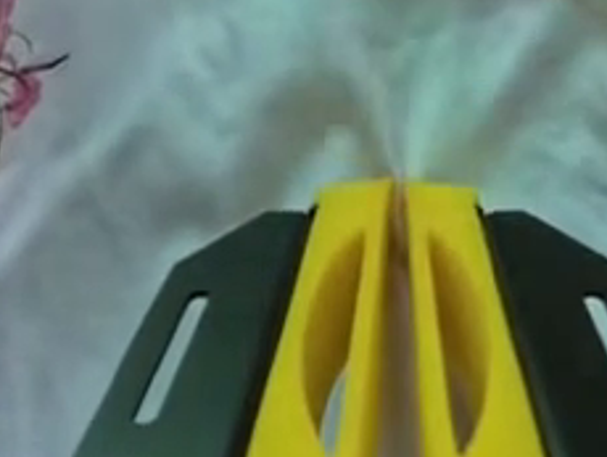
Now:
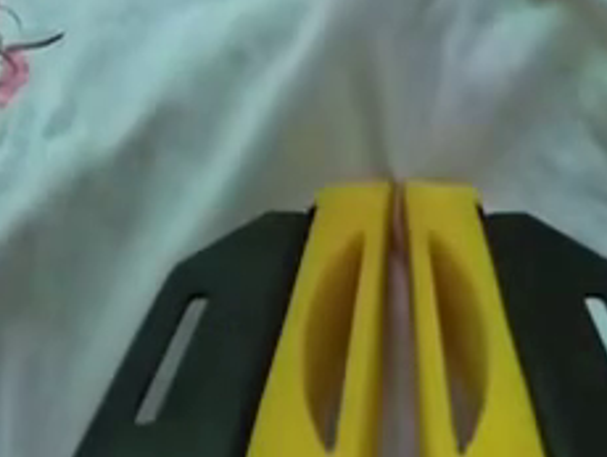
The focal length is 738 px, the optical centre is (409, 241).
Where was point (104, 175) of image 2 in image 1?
[111, 184]
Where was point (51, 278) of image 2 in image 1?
[67, 283]
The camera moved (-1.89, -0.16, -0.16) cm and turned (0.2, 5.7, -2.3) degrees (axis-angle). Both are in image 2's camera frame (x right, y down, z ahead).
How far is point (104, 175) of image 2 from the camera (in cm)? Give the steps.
Match in image 1: (111, 184)
Lens distortion: too large to triangulate
Depth ≈ 19.5 cm
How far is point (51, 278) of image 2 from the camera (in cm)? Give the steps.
Match in image 1: (67, 283)
Lens distortion: too large to triangulate
Depth ≈ 18.7 cm
